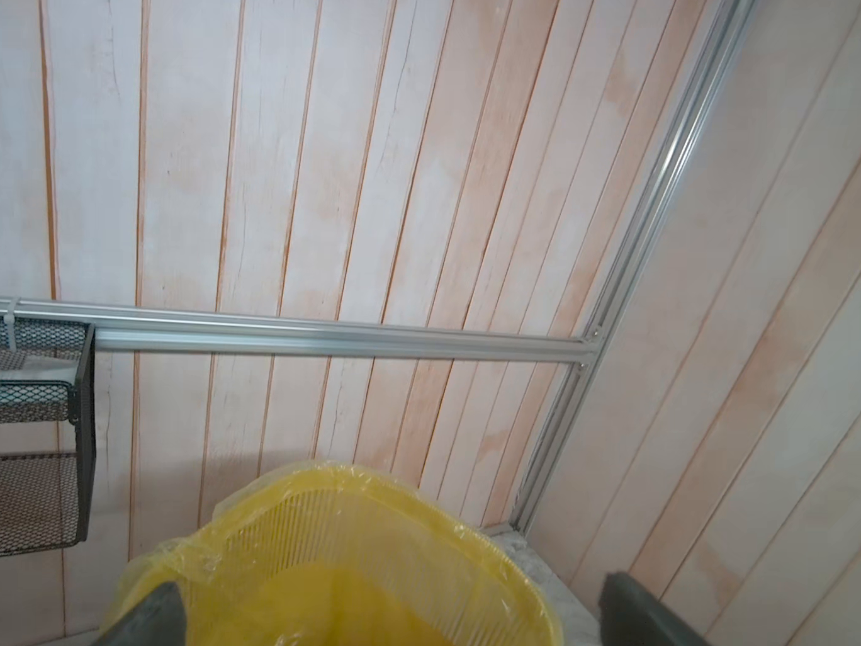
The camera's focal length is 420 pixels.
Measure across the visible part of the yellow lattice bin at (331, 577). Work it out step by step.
True size ~ 27.8 cm
Opposite edges: (118, 593), (540, 593)
Size in the image = 540 - 118 = 422 px
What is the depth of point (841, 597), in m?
0.50
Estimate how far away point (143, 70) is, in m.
0.35
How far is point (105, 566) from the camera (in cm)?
49.1
